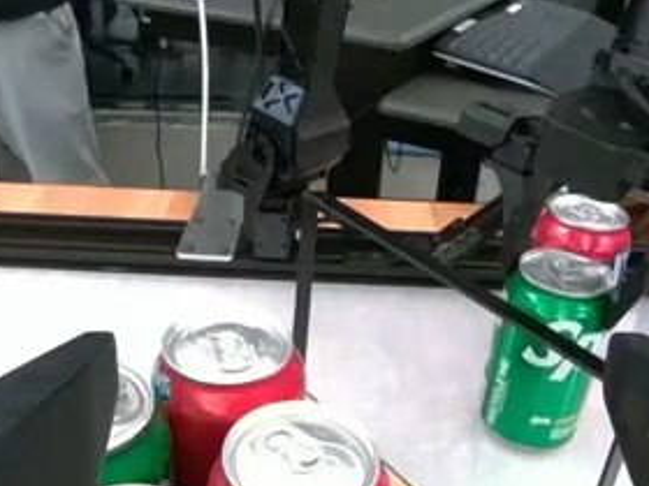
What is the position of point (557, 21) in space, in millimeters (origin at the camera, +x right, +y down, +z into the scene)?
(367, -351, 1198)

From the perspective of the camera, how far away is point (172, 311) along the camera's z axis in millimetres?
615

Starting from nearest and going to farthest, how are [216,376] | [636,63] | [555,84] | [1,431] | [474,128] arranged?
[1,431], [216,376], [636,63], [474,128], [555,84]

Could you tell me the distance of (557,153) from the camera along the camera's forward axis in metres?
0.387

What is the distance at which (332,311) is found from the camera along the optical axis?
627 mm

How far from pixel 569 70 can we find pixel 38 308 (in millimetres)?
750

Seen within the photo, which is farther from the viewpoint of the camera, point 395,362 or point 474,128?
point 395,362

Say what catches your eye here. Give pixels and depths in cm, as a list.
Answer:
- red can (585, 237): 45.9 cm

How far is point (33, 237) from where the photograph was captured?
0.689 m

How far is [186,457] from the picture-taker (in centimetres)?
29.4

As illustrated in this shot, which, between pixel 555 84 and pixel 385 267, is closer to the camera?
pixel 385 267

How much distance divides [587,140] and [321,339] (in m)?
0.287

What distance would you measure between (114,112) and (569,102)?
2.873 m

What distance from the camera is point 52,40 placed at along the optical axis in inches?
54.35

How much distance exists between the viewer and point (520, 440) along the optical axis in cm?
49.7

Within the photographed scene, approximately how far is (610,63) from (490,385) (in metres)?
0.219

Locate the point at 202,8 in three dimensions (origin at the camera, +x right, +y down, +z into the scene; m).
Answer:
(-0.158, -0.303, 0.955)

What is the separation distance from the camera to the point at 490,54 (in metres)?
1.010
